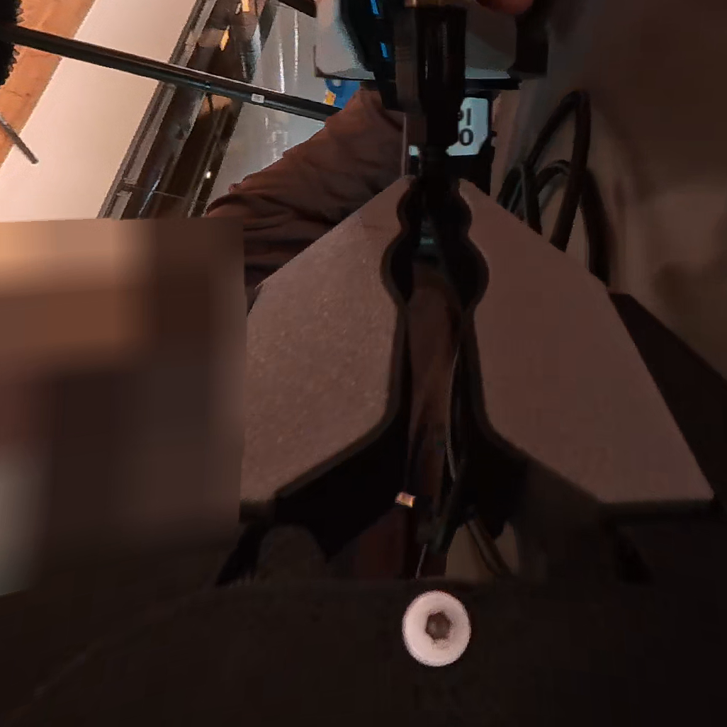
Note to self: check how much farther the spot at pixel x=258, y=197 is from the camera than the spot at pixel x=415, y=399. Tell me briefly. The spot at pixel x=258, y=197 sits 2.8 inches further back.
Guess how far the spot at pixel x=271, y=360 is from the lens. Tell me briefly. 3.4 inches.
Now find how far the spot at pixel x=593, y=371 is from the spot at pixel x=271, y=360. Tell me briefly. Estimated: 1.8 inches.
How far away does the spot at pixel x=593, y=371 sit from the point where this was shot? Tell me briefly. It's roughly 3.1 inches from the lens.
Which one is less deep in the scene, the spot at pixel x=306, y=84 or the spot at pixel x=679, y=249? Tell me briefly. It looks like the spot at pixel x=679, y=249 is nearer.
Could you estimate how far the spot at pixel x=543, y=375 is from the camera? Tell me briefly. Depth: 3.1 inches.
